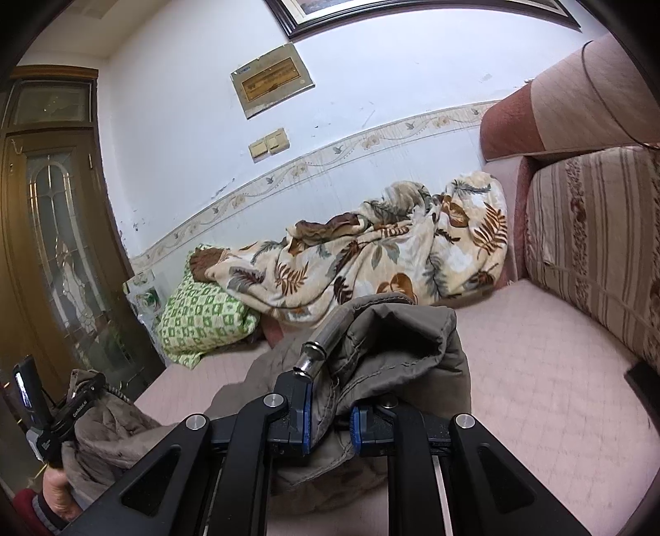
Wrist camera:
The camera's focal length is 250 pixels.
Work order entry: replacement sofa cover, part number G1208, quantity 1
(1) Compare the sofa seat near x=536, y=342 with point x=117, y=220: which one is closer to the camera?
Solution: the sofa seat near x=536, y=342
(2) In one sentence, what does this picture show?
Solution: A gripper holds a grey-brown padded garment over a pale pink sofa in a room with white walls.
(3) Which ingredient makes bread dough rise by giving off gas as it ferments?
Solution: Yeast
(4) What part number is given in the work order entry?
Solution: G1208
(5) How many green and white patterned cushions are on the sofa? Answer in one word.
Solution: One
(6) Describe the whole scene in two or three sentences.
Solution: A black two-fingered gripper is holding up a grey-brown piece of padded fabric above a pale pink sofa seat. Behind it lie a crumpled leaf-patterned blanket and a green and white cushion against a white wall with a decorative border. A brown door with patterned glass stands on the left, and a hand holding a black device shows at the lower left.
